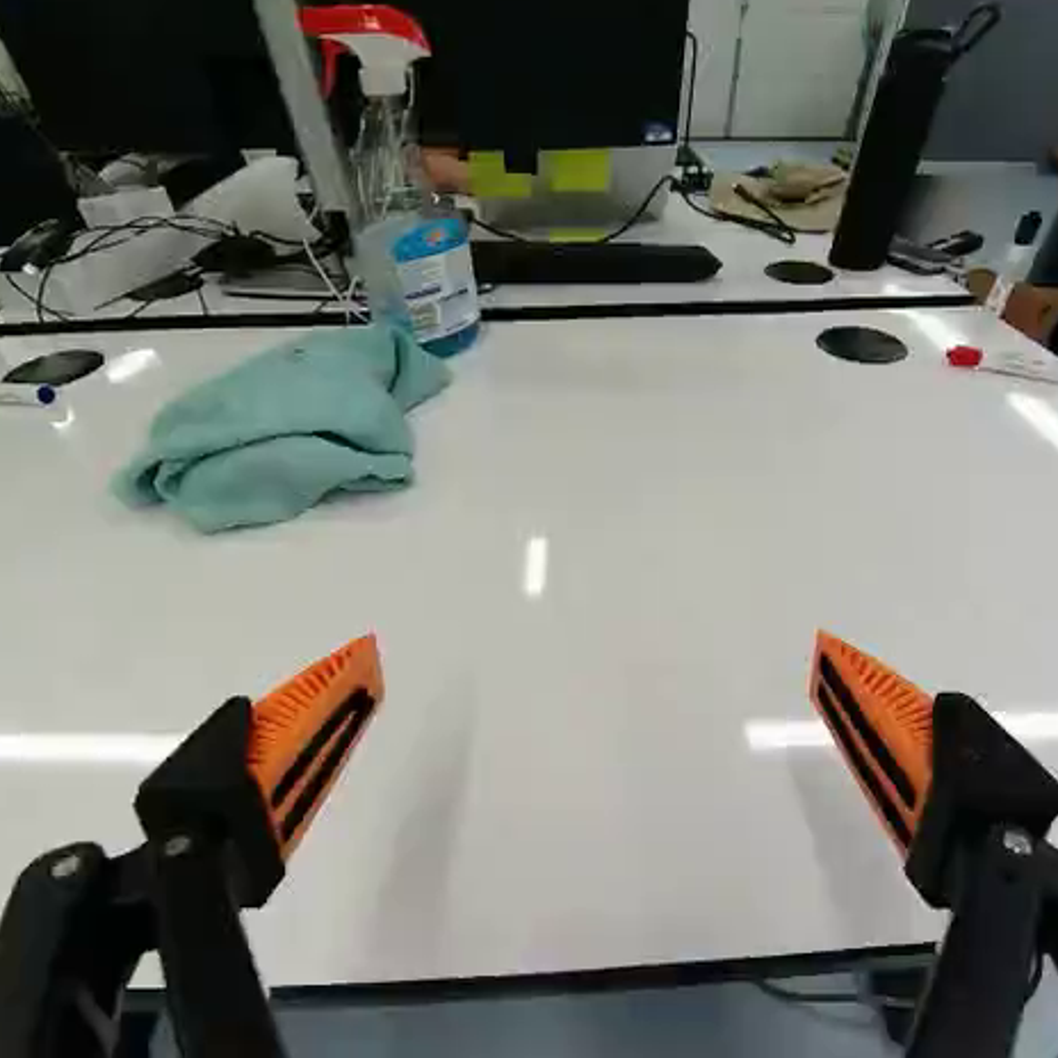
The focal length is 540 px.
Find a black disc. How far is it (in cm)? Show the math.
Position in the image: (849, 340)
Opposite edges: (817, 339), (905, 350)
Span in the image = √((905 - 817)² + (350 - 339)²) = 89 px
True span ≈ 8.8 cm
Depth = focal length × true span / span in the image = 540 × 8.8 / 89 = 53.4 cm
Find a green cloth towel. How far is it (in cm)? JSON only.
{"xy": [302, 425], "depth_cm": 36.9}
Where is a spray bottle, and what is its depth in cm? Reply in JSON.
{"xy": [413, 254], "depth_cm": 48.6}
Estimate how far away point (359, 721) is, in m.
0.168
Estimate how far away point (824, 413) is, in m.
0.469
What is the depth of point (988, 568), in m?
0.329
